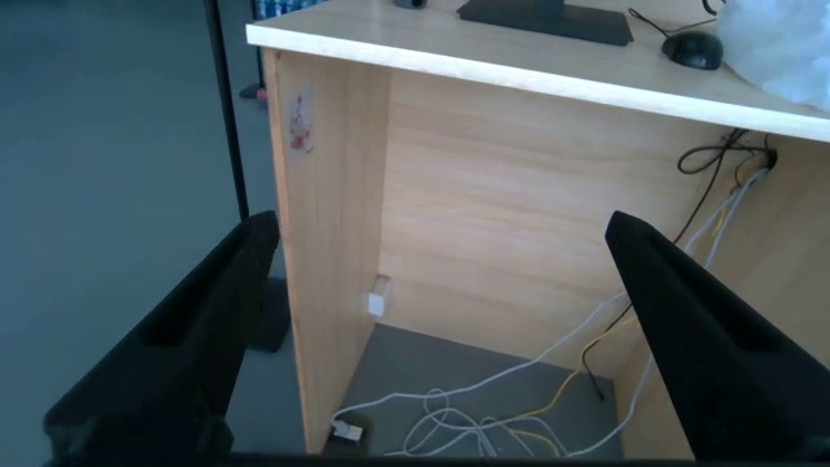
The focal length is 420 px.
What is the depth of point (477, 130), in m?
0.888
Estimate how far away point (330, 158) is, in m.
0.685
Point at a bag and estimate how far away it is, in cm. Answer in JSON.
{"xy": [773, 31], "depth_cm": 41.1}
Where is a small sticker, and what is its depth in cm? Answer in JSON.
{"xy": [301, 108], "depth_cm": 55.4}
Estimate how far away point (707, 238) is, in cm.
89.1
